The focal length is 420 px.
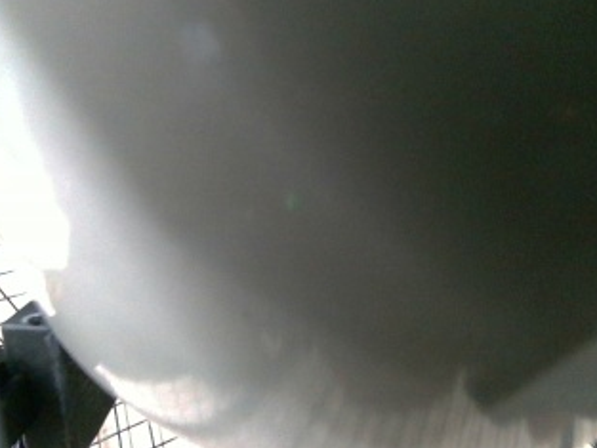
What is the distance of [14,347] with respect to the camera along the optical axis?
0.226 ft

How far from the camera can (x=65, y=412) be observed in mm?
72

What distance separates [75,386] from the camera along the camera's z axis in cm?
7.5

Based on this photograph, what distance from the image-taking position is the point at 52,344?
0.228ft

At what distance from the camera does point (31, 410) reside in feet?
0.23

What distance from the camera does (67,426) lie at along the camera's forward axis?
73 mm

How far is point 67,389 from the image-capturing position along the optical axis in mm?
72
